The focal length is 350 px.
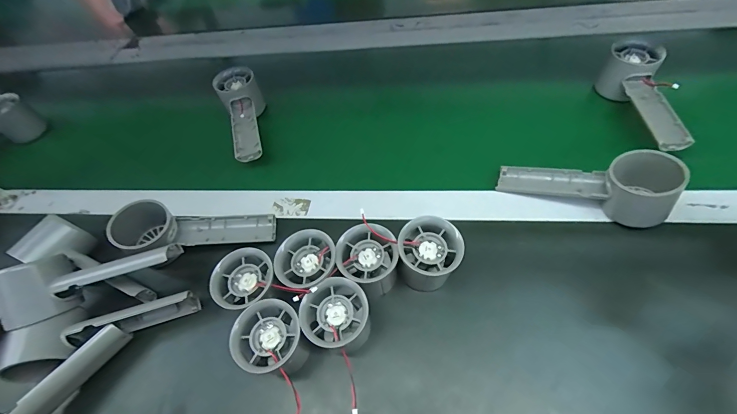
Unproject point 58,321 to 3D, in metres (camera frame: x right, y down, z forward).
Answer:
(-0.272, 0.100, 0.303)

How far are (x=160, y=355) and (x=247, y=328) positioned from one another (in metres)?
0.11

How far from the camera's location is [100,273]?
30.4cm

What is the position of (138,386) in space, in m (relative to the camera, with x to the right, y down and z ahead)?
(-0.208, 0.162, 0.312)

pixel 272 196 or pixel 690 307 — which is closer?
pixel 690 307

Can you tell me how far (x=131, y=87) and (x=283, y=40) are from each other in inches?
12.33

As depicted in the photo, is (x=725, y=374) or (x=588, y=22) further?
(x=588, y=22)

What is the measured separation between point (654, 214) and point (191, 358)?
1.471 ft

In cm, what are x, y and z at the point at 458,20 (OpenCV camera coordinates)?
(15.3, -31.8, 58.7)

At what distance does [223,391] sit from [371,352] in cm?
13.1

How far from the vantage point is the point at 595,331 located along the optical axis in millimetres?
312

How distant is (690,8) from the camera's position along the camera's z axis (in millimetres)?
514

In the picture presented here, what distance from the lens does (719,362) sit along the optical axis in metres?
0.28

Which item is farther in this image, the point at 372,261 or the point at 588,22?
the point at 588,22

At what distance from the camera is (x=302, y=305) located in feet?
0.94

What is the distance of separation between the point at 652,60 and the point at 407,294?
404 millimetres

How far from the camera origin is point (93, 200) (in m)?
0.44

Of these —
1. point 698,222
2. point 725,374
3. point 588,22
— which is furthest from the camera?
point 588,22

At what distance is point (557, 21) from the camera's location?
0.56 meters

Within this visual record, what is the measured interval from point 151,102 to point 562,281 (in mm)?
808

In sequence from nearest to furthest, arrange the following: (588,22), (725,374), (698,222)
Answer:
(725,374) → (698,222) → (588,22)

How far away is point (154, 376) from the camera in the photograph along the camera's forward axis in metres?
0.31

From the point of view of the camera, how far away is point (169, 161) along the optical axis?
88.5 cm
